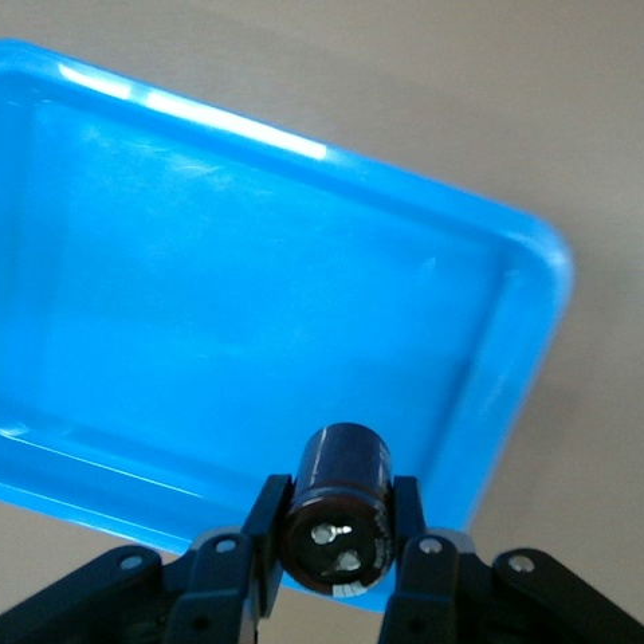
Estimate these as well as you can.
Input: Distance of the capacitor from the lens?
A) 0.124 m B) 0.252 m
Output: A)
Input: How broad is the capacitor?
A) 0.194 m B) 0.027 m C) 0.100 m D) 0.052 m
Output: B)
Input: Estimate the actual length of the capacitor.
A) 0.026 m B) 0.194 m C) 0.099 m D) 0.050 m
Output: D)
